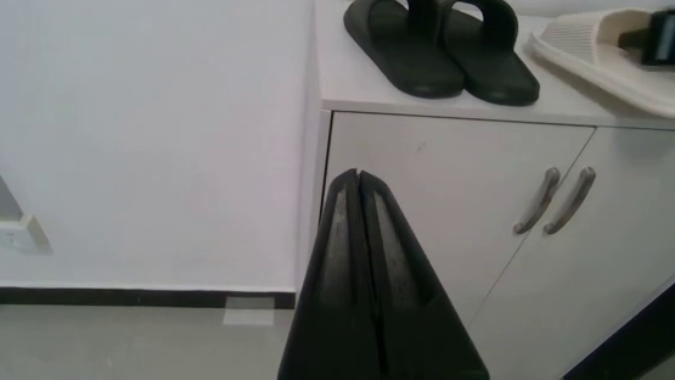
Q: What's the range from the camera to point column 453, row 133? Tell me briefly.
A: 31.4 centimeters.
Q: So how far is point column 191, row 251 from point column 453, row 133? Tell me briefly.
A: roughly 56.5 centimeters
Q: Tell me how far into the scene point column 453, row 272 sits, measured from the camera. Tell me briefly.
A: Somewhere near 43.6 centimeters.
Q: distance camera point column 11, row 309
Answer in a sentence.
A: I'd say 76.4 centimeters.
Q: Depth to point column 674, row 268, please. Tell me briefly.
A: Roughly 45.1 centimeters.
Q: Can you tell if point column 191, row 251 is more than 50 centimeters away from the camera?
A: Yep
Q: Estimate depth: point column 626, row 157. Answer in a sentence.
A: It's 35.2 centimeters away.
